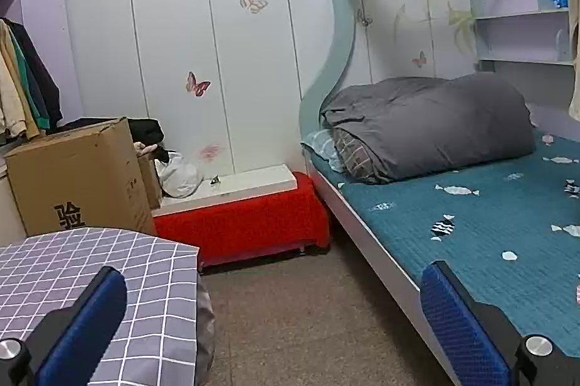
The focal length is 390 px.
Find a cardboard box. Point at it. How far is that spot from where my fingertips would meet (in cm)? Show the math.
Where the fingertips would meet: at (277, 267), depth ≈ 12.9 cm
Cardboard box: at (147, 165), depth ≈ 170.7 cm
Forward = object depth − fingertip depth = 170.7 − 12.9 = 157.8 cm
Right of the fingertips ≈ -57.9 cm
Down from the fingertips ≈ -1.1 cm
Distance = √(forward² + right² + down²) = √(157.8² + (-57.9)² + (-1.1)²) = 168.1 cm
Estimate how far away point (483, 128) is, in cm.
140.3
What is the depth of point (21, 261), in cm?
58.3
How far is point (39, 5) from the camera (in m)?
1.63
